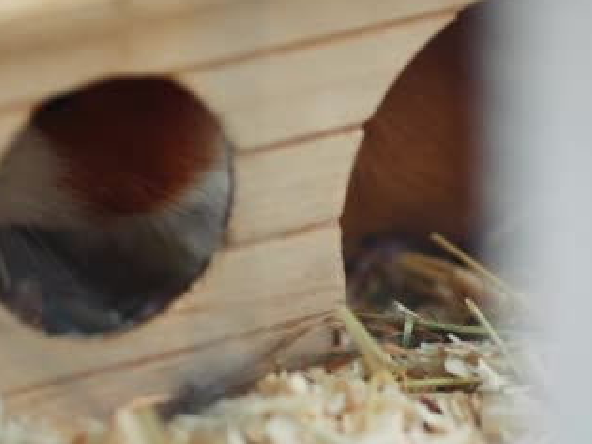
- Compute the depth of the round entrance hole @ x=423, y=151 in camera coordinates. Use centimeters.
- Approximately 60.3 centimeters.
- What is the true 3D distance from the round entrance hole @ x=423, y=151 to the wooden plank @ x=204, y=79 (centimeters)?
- Around 11.4 centimeters.
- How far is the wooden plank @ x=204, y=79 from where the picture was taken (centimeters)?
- Its depth is about 49.5 centimeters.
